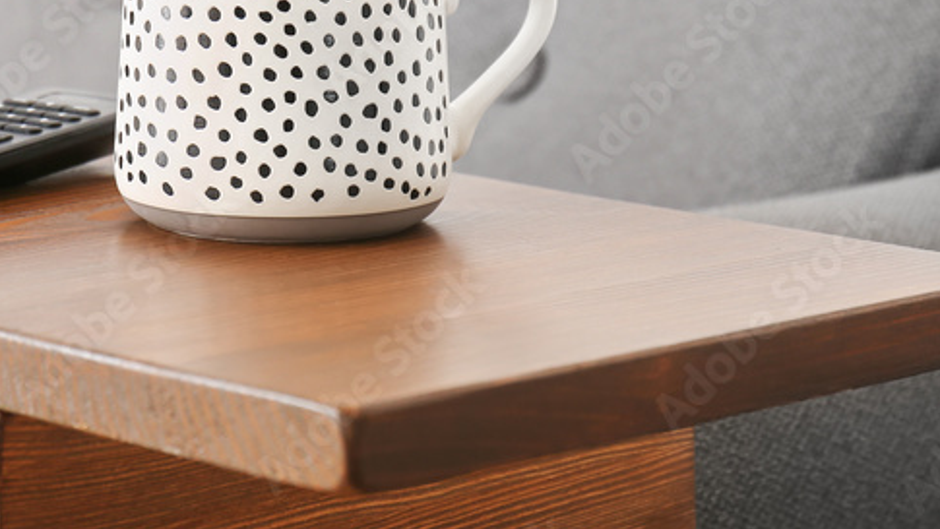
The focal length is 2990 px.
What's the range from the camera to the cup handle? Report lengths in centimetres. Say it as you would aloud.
eighty-nine centimetres
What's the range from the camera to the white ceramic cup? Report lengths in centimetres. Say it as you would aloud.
eighty-three centimetres
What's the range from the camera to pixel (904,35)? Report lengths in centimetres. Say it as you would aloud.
one hundred ten centimetres
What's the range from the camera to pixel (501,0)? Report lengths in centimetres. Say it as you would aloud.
one hundred twenty centimetres
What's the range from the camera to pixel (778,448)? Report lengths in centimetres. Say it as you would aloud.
ninety-five centimetres
